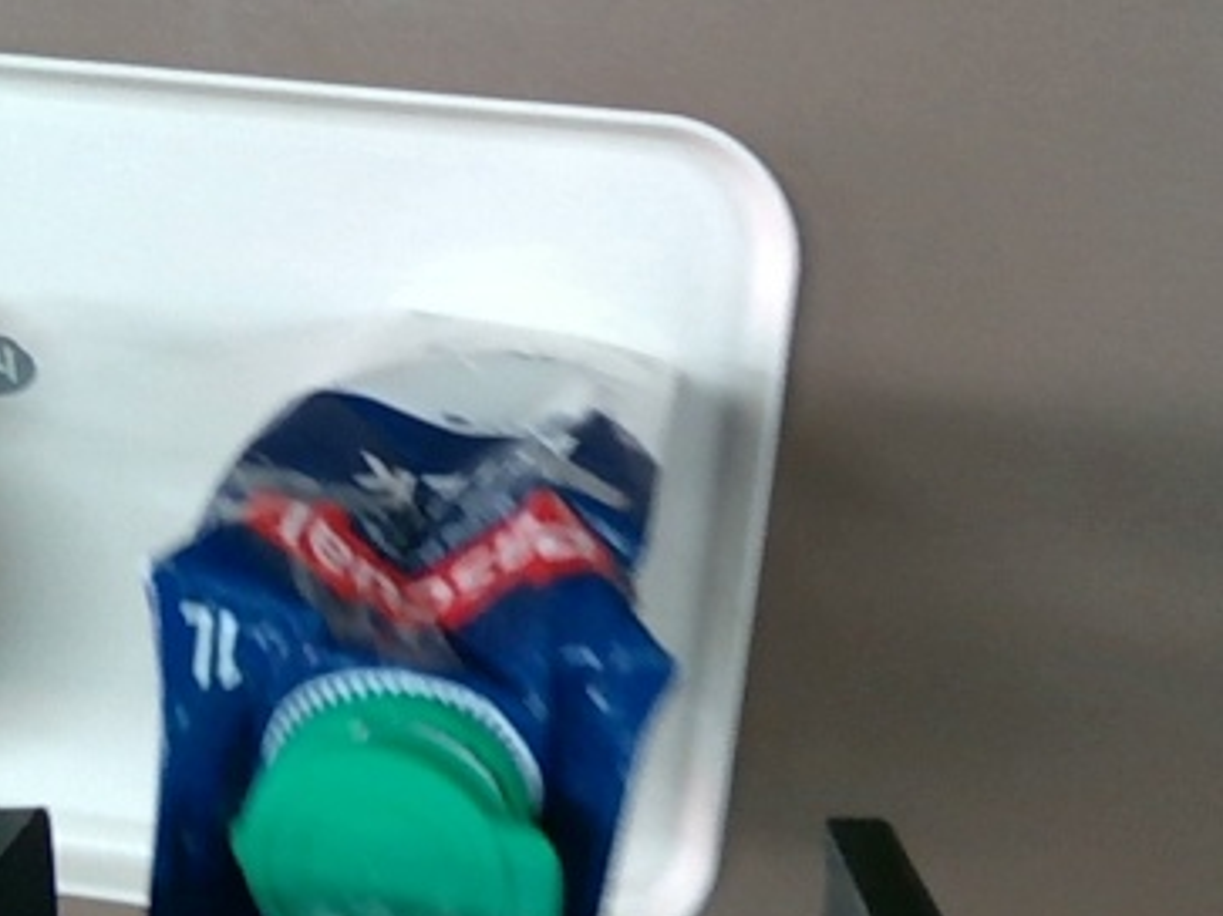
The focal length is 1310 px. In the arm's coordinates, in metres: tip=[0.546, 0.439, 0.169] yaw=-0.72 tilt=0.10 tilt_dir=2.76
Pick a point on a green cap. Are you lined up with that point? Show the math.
Green cap: at (399, 860)
Where the gripper would land: (451, 849)
Gap right in the image ~ -0.001 m
Gap up in the image ~ 0.012 m
Image right, in the arm's axes = (cos(yaw), sin(yaw)) = (cos(-0.72), sin(-0.72)) = (0.752, -0.659)
Image up, in the arm's axes = (-sin(yaw), cos(yaw)) = (0.659, 0.752)
Move = gap right * image right + gap up * image up = -0.001 * (0.752, -0.659) + 0.012 * (0.659, 0.752) = (0.007, 0.010) m
New position = tip + move = (0.546, 0.439) + (0.007, 0.010) = (0.553, 0.449) m
Length of the move = sqrt(0.007**2 + 0.010**2) = 0.012 m
Lined up (within 0.02 m)? 0.012 < 0.02, so yes
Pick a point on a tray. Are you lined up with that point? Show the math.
Tray: at (136, 254)
Where the gripper would land: (451, 849)
Gap right in the image ~ -0.103 m
Gap up in the image ~ 0.066 m
Image right, in the arm's axes = (cos(yaw), sin(yaw)) = (cos(-0.72), sin(-0.72)) = (0.752, -0.659)
Image up, in the arm's axes = (-sin(yaw), cos(yaw)) = (0.659, 0.752)
Move = gap right * image right + gap up * image up = -0.103 * (0.752, -0.659) + 0.066 * (0.659, 0.752) = (-0.034, 0.118) m
New position = tip + move = (0.546, 0.439) + (-0.034, 0.118) = (0.512, 0.557) m
Length of the move = sqrt((-0.034)**2 + 0.118**2) = 0.123 m
Lined up (within 0.02 m)? 0.123 >= 0.02, so no
